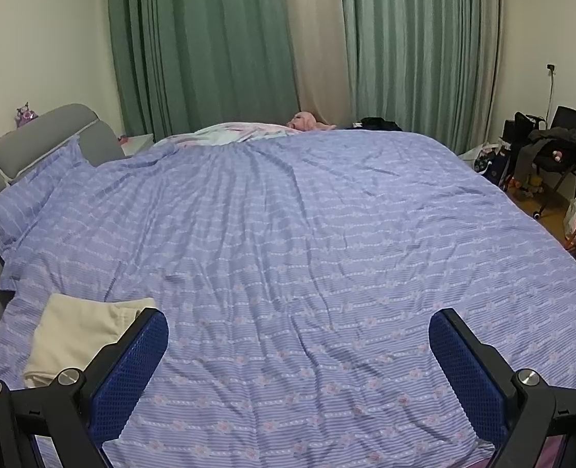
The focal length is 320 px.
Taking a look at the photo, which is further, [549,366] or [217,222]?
[217,222]

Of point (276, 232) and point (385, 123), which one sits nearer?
point (276, 232)

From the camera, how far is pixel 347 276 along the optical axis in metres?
0.76

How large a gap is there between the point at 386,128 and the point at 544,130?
4.483 feet

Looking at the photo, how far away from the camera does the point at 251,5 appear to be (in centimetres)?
188.1

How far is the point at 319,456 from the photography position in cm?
42.4

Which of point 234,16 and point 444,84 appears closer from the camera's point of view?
point 234,16

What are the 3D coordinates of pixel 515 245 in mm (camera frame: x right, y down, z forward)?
(720, 44, 820)

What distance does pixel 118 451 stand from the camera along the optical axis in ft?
1.33

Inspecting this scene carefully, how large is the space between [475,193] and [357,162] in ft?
1.74

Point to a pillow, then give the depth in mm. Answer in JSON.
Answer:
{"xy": [30, 201], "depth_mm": 850}

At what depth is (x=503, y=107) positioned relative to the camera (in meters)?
2.34

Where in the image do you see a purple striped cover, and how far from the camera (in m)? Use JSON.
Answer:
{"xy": [302, 242], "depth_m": 0.879}

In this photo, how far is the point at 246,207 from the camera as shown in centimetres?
105.5

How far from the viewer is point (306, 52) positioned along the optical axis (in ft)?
6.85

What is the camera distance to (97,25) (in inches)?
69.94

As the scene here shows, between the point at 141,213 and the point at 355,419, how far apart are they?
922 millimetres

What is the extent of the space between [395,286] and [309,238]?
0.929 ft

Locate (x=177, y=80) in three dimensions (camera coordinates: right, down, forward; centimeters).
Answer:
(-86.3, -116.6, 212.2)
